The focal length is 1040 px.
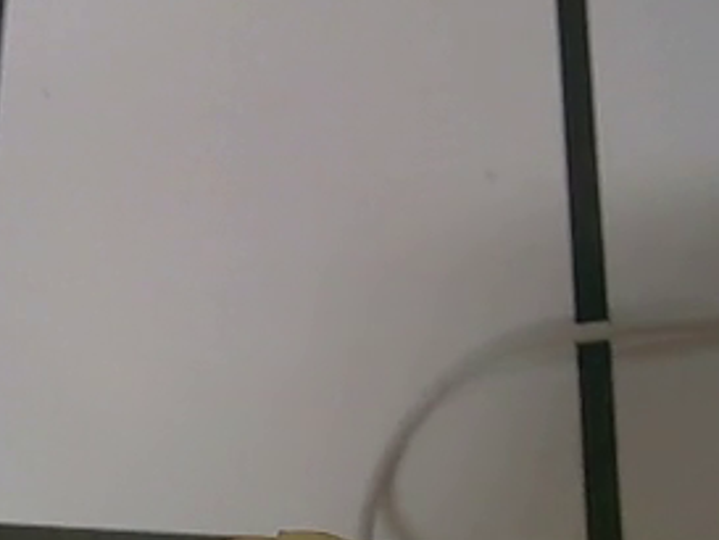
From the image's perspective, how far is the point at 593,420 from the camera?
0.12 m

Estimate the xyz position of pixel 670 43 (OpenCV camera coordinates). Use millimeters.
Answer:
(36, -26, 122)

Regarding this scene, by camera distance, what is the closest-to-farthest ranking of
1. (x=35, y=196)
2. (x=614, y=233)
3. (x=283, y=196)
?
(x=614, y=233)
(x=283, y=196)
(x=35, y=196)

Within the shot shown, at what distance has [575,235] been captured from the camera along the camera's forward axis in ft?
0.41

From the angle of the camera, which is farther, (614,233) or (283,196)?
(283,196)

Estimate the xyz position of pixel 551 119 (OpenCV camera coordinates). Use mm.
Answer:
(23, -18, 127)

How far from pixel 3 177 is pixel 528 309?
0.302 feet

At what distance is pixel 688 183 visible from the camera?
0.390 ft

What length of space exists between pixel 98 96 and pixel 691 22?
8.9cm

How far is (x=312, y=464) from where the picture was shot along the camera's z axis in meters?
0.13

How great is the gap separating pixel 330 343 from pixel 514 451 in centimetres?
2.7

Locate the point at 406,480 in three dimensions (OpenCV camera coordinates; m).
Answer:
(0.005, 0.025, 0.128)

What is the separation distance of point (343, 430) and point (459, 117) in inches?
1.66

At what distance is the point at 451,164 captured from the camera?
13.2 centimetres

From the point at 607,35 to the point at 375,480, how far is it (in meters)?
0.06

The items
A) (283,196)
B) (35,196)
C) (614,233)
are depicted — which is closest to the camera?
(614,233)

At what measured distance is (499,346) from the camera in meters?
0.12

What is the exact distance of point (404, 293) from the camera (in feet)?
0.43

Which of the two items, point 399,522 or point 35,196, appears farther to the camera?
point 35,196

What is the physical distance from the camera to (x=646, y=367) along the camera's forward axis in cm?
11.8

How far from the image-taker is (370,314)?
134 millimetres
